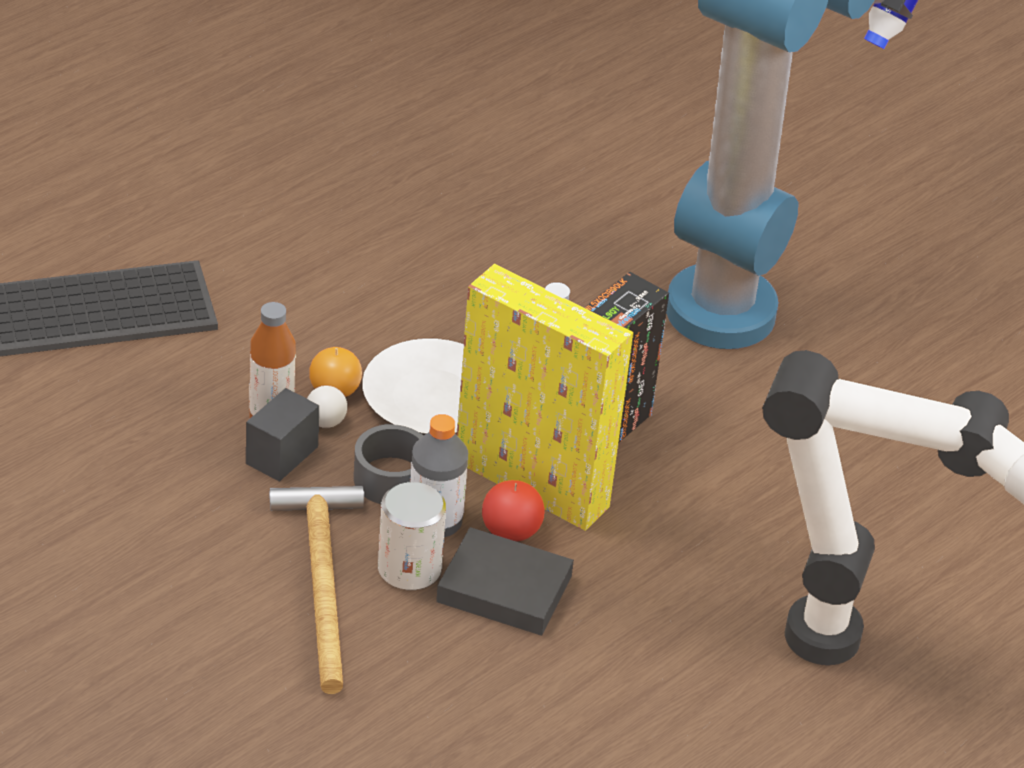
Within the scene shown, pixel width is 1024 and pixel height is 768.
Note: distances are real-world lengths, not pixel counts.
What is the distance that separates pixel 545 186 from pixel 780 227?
0.434 meters

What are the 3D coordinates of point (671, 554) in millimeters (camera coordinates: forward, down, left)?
(3253, 203, -190)

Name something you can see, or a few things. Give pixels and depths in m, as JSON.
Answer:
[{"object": "keyboard", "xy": [104, 308], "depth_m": 3.485}, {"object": "hammer", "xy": [322, 566], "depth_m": 3.160}]

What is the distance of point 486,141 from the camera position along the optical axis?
3.839 metres

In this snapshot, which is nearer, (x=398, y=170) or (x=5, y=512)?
(x=5, y=512)

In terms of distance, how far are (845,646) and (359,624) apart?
0.555 m

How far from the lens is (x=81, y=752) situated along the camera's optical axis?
116.53 inches

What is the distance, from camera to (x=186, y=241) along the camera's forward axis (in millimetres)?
3625

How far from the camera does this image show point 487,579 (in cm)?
315.9

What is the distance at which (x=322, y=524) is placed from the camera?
321.2 cm

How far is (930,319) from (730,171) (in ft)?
1.340

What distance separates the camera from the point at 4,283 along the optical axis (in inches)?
138.28

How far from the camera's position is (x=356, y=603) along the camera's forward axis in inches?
124.23

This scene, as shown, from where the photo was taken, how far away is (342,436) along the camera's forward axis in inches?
132.46

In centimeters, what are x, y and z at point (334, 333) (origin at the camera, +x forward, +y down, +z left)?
(350.8, -6.5, 22.7)

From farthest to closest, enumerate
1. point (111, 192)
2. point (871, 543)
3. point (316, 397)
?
point (111, 192), point (316, 397), point (871, 543)

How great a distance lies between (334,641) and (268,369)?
0.388 meters

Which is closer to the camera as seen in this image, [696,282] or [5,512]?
[5,512]
